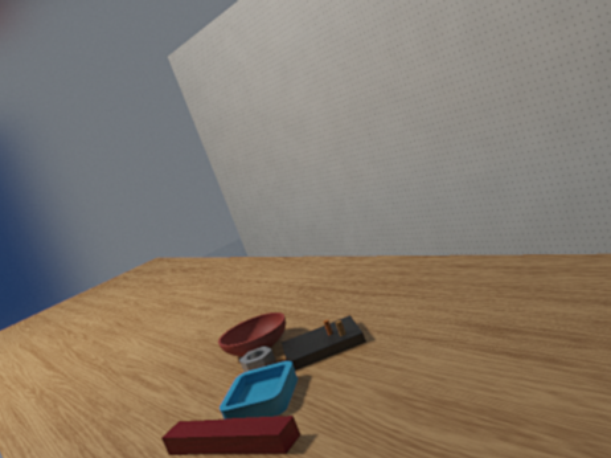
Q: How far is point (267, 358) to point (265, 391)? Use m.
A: 0.064 m
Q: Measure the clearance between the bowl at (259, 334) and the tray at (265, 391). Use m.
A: 0.059 m
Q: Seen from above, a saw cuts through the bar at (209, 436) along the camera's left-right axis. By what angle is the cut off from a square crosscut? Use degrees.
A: 57°
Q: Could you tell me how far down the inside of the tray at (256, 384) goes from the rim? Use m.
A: 0.011 m
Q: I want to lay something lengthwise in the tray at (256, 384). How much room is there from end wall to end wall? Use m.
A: 0.061 m
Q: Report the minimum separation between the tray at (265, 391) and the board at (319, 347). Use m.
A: 0.010 m
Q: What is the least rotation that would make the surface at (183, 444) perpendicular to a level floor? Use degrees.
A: 2°
